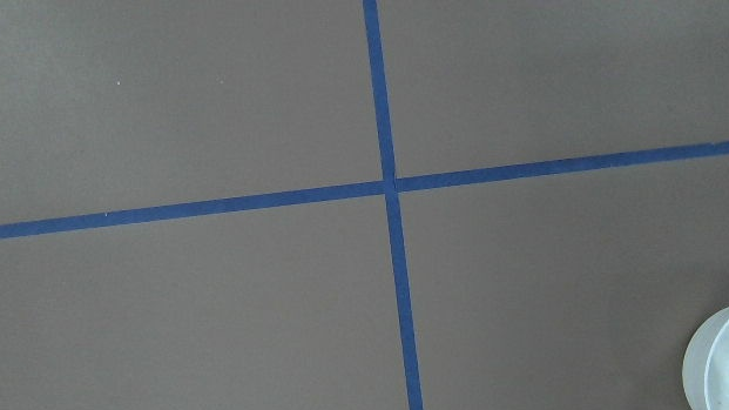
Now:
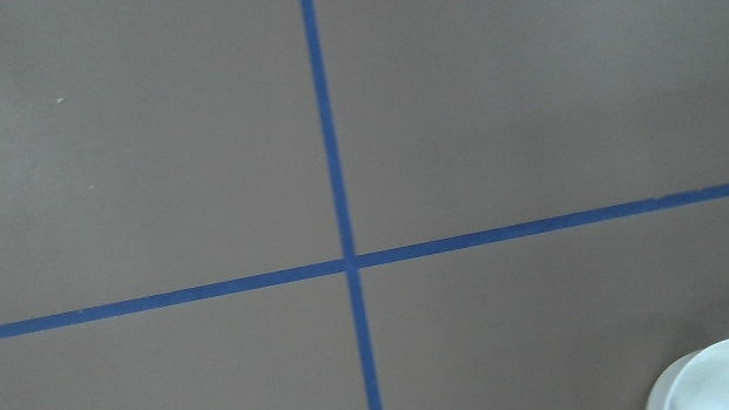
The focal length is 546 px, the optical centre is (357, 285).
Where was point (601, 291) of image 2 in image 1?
[648, 235]
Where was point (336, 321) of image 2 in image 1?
[370, 245]
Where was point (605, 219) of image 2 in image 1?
[660, 160]
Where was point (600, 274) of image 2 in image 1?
[649, 217]
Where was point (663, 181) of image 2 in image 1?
[725, 125]
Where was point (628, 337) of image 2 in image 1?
[670, 285]
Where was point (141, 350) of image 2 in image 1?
[165, 261]
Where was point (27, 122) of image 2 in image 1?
[52, 7]
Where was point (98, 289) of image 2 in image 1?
[121, 193]
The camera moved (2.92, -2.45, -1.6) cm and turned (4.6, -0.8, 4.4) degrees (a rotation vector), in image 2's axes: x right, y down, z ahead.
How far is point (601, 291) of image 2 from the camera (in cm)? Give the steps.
Match in image 1: (648, 235)
Lens distortion: small
Without the rotation = (648, 235) rotated by (-4.6, 0.8, -4.4) degrees = (653, 256)
Disparity in x = 653 - 601 = 52 px
Pixels from centre = 653 - 357 = 296 px
Depth = (focal length × move right - pixels from centre × move ahead) / disparity = (546 × 2.92 - 296 × (-1.6)) / 52 = (1594.32 - (-473.6)) / 52 = 2067.92 / 52 = 39.8 cm
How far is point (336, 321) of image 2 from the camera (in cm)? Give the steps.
Match in image 1: (370, 245)
Lens distortion: small
Without the rotation = (370, 245) rotated by (-4.6, 0.8, -4.4) degrees = (376, 288)
Disparity in x = 376 - 336 = 40 px
Pixels from centre = 376 - 357 = 19 px
Depth = (focal length × move right - pixels from centre × move ahead) / disparity = (546 × 2.92 - 19 × (-1.6)) / 40 = (1594.32 - (-30.4)) / 40 = 1624.72 / 40 = 40.6 cm
